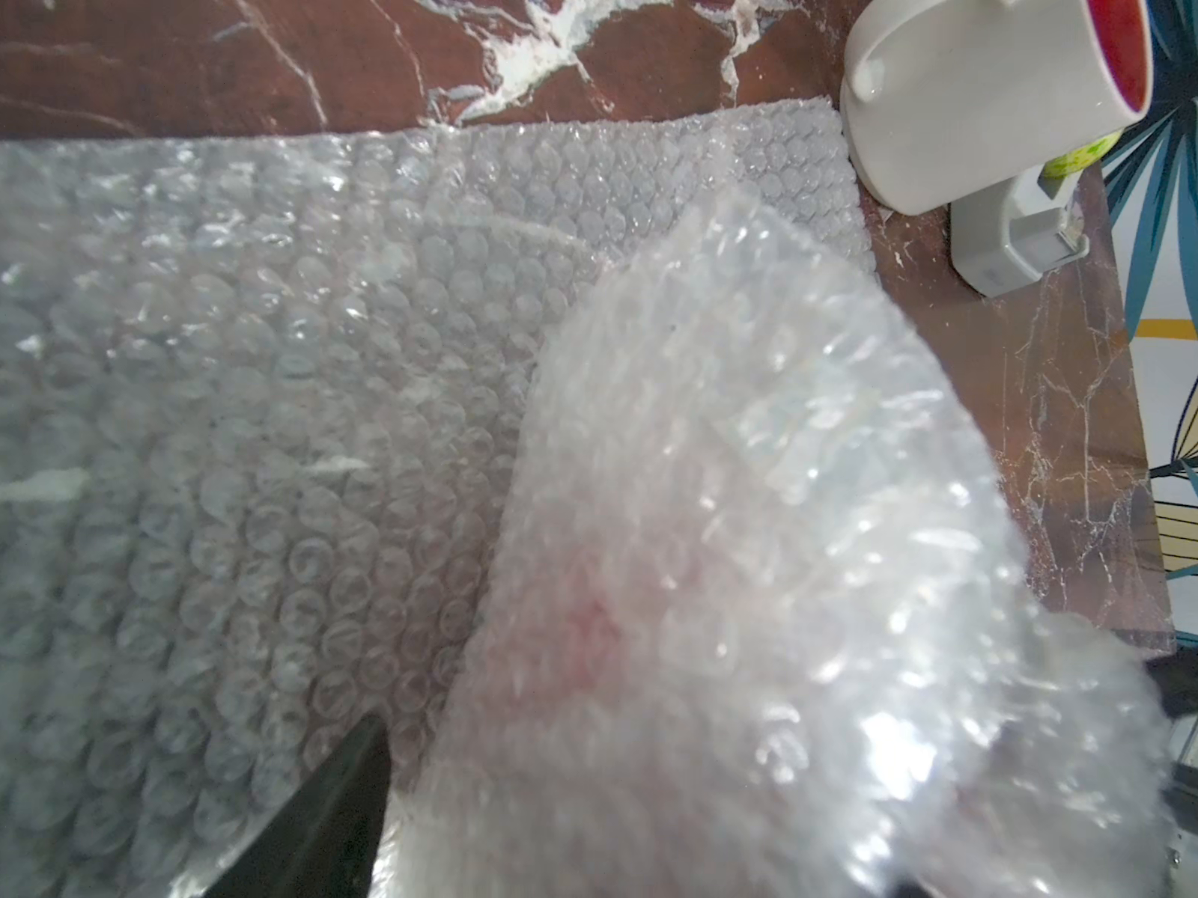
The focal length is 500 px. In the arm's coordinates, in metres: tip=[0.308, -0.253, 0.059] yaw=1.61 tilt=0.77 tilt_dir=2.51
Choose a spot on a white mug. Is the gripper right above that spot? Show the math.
White mug: at (980, 85)
Going straight down, the gripper lands at: (476, 671)
Error right in the picture ~ 0.177 m
Error up in the picture ~ 0.187 m
Picture right, in the arm's axes = (cos(yaw), sin(yaw)) = (cos(1.61), sin(1.61)) = (-0.039, 0.999)
Picture up, in the arm's axes = (-sin(yaw), cos(yaw)) = (-0.999, -0.039)
Move = error right * picture right + error up * picture up = 0.177 * (-0.039, 0.999) + 0.187 * (-0.999, -0.039) = (-0.194, 0.170) m
Target = tip + move = (0.308, -0.253) + (-0.194, 0.170) = (0.114, -0.083) m
Length of the move = sqrt((-0.194)**2 + 0.170**2) = 0.258 m
Lined up (within 0.02 m)? 0.258 >= 0.02, so no
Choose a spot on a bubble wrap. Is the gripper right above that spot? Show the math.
Bubble wrap: at (186, 357)
Going straight down, the gripper lands at: (476, 671)
Error right in the picture ~ -0.065 m
Error up in the picture ~ 0.070 m
Picture right, in the arm's axes = (cos(yaw), sin(yaw)) = (cos(1.61), sin(1.61)) = (-0.039, 0.999)
Picture up, in the arm's axes = (-sin(yaw), cos(yaw)) = (-0.999, -0.039)
Move = error right * picture right + error up * picture up = -0.065 * (-0.039, 0.999) + 0.070 * (-0.999, -0.039) = (-0.067, -0.068) m
Target = tip + move = (0.308, -0.253) + (-0.067, -0.068) = (0.241, -0.321) m
Length of the move = sqrt((-0.067)**2 + (-0.068)**2) = 0.095 m
Lined up (within 0.02 m)? 0.095 >= 0.02, so no
